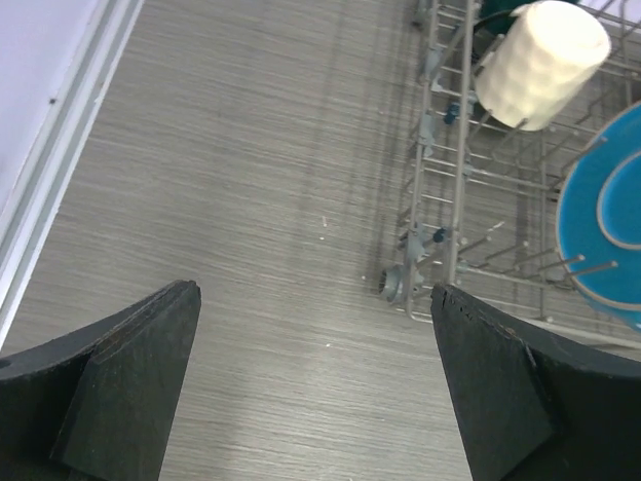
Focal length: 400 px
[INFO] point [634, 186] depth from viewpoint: 31.3 cm
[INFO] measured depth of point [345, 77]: 45.1 cm
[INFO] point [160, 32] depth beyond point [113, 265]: 7.1 cm
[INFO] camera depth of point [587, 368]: 6.7 cm
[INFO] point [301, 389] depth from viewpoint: 35.6 cm
